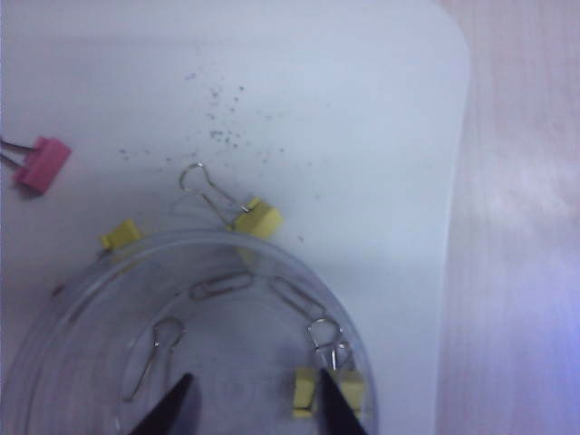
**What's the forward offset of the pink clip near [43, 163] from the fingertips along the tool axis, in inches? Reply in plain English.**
The forward distance from the fingertips along the gripper's pointing direction to the pink clip near [43, 163] is 4.7 inches.

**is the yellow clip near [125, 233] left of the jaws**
yes

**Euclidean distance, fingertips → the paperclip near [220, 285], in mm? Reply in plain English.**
Measured at the fingertips, my distance to the paperclip near [220, 285] is 90 millimeters.

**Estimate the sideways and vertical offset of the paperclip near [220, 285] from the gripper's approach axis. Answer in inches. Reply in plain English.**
In gripper coordinates, pointing the fingers straight at the paperclip near [220, 285] calls for a shift of 1.0 inches to the left and 1.4 inches down.

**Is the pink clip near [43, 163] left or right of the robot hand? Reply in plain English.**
Aligning the TCP with the pink clip near [43, 163] requires a shift to the left.

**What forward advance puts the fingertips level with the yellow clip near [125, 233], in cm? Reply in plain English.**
In the gripper's forward direction, the gap from the tips to the yellow clip near [125, 233] measures 9.0 centimeters.

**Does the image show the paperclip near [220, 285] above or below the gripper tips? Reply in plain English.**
In the image, the paperclip near [220, 285] is above the gripper tips.

